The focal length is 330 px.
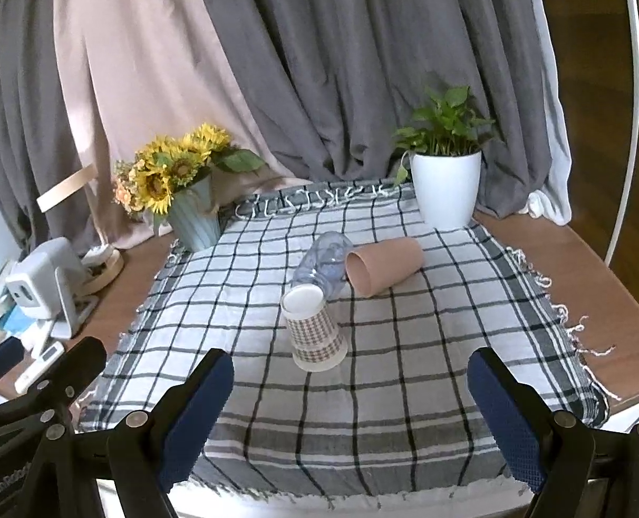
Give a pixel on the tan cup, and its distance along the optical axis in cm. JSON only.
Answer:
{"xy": [385, 265], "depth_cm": 46.4}

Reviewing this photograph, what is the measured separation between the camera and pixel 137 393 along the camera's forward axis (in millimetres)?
405

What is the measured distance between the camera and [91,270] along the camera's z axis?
2.264 feet

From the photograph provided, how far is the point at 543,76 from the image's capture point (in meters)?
0.453

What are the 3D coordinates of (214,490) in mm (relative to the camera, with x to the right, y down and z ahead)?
(-178, 369, 404)

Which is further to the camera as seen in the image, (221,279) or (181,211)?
(181,211)

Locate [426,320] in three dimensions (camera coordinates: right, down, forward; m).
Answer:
(0.147, 0.086, 0.426)

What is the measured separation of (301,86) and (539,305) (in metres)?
0.627

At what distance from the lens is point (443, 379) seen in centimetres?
34.0

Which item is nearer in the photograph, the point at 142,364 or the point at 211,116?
the point at 142,364

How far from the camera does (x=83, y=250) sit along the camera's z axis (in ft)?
2.952

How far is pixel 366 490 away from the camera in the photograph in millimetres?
307

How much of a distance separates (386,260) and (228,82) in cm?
59.7

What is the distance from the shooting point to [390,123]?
2.178ft

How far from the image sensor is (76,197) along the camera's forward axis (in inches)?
33.46

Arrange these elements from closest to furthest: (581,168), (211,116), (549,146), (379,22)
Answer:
(581,168) < (549,146) < (379,22) < (211,116)

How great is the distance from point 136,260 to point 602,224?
1089mm

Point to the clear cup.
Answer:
(322, 264)

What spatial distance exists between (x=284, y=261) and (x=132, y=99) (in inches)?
22.47
